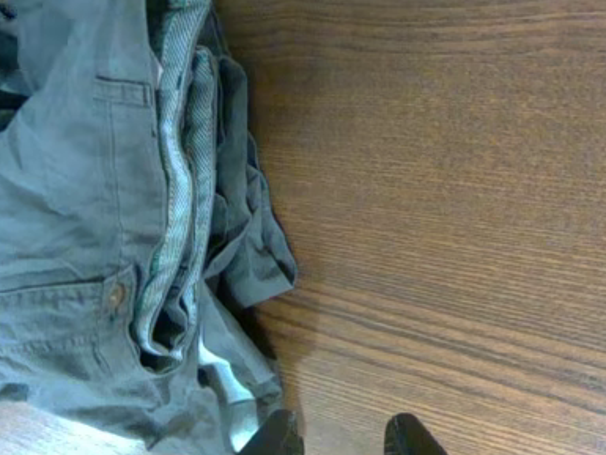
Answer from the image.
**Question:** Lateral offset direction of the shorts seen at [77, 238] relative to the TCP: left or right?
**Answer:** Left, as far as I can tell.

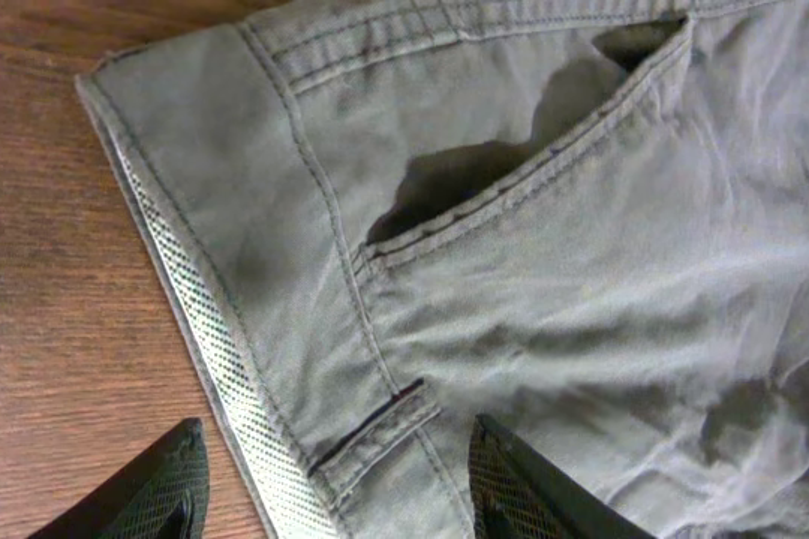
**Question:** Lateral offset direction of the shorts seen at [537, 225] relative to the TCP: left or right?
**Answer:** Right, as far as I can tell.

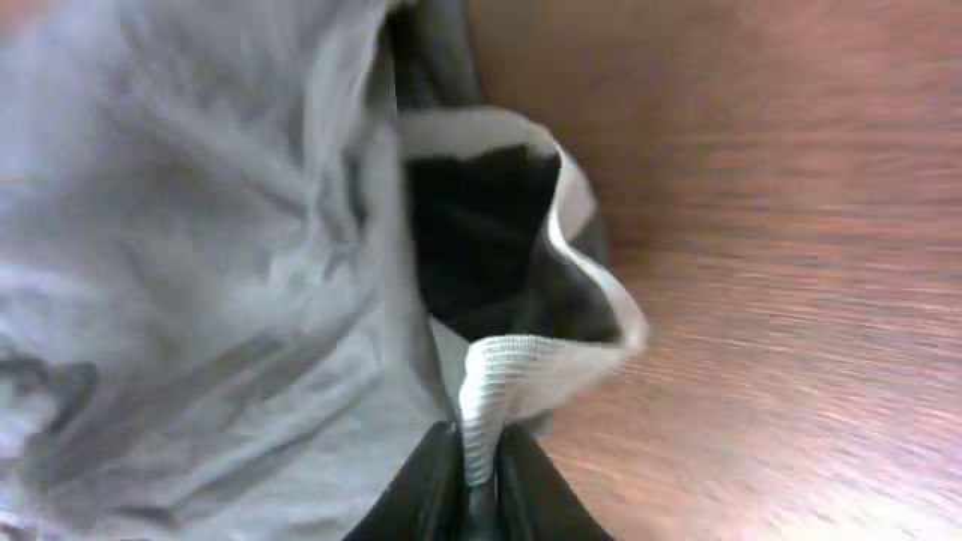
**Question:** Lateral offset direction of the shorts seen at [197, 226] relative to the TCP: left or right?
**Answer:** Left, as far as I can tell.

